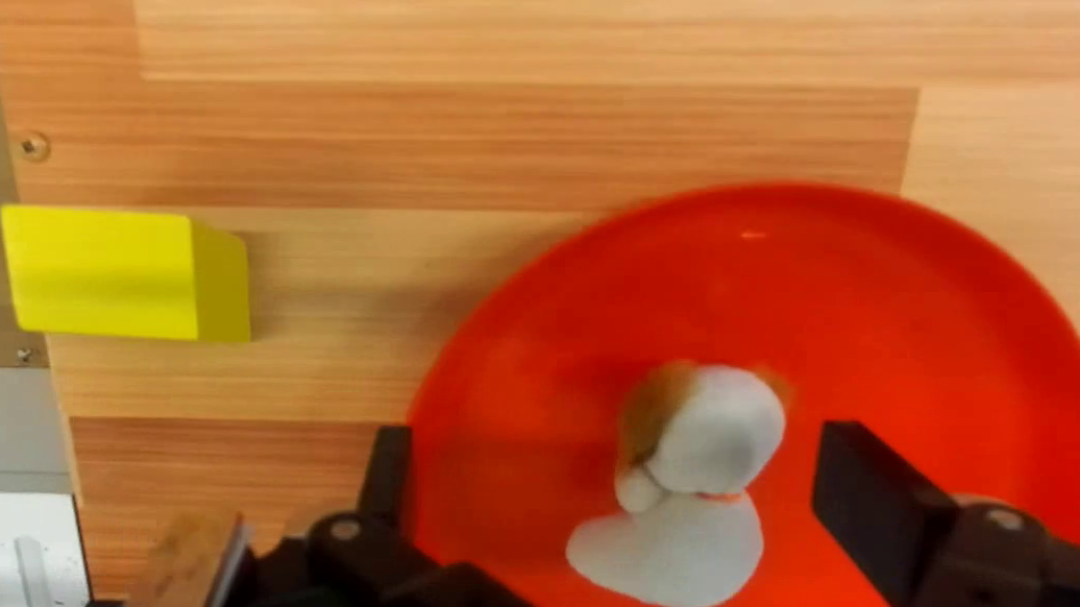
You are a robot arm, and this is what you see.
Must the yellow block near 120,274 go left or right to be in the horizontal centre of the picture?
Right
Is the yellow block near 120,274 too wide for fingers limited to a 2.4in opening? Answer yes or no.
No
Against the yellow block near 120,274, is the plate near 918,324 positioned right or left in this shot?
Right
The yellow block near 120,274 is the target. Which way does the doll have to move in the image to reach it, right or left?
Left
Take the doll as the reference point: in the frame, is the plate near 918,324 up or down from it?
Up
